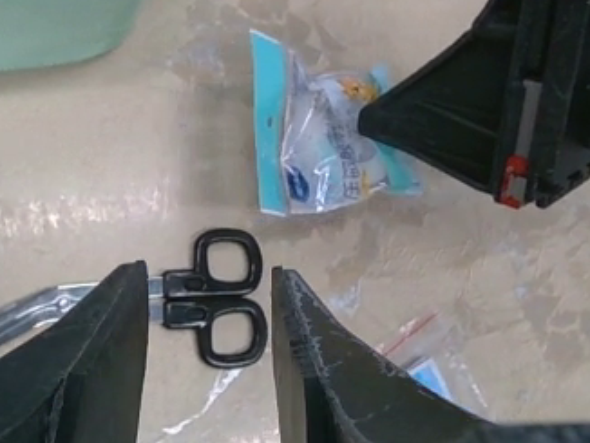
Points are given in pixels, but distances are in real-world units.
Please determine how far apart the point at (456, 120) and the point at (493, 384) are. My estimate is 0.157 metres.
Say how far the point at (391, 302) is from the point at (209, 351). Close to 0.099 metres.
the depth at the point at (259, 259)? Close to 0.328 metres.
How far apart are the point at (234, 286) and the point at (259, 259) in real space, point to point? I'd say 0.018 metres.
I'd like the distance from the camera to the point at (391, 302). Roughly 0.360 metres.
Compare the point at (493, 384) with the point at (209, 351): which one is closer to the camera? It looks like the point at (209, 351) is nearer.
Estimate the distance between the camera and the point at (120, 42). It's 0.310 metres away.
